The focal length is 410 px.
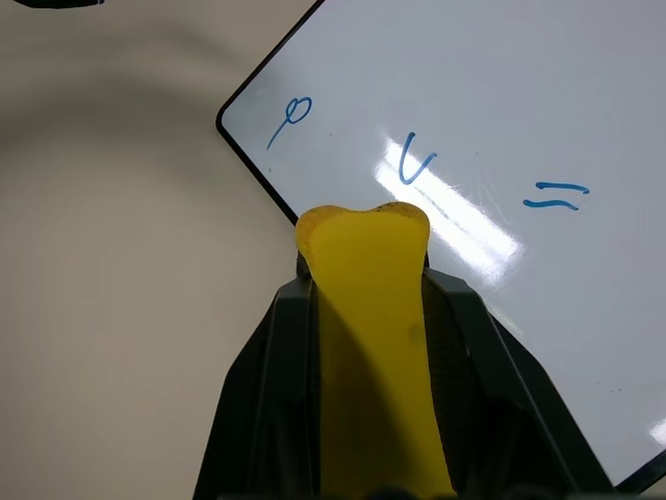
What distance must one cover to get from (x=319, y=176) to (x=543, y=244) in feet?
0.38

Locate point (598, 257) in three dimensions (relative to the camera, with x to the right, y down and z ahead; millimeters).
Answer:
(109, 3, 163)

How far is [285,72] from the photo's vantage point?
254 mm

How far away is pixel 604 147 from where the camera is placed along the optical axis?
17.1 cm

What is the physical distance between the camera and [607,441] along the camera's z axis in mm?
149

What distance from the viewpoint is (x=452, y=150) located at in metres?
0.20

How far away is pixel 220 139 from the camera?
0.894 ft

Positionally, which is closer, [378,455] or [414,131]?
[378,455]

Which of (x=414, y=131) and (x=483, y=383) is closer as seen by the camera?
(x=483, y=383)

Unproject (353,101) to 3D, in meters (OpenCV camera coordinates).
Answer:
(0.014, -0.082, 0.228)

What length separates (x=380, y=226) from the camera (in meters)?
0.10

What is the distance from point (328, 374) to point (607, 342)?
12.8cm

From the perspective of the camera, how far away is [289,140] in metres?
0.24

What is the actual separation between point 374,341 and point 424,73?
172mm

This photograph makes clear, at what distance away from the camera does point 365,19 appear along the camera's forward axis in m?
0.24

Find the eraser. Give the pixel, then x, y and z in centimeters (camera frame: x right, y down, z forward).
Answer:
(368,343), at (0.9, 2.0, 8.9)

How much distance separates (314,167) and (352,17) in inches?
3.73

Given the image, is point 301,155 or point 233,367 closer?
point 233,367
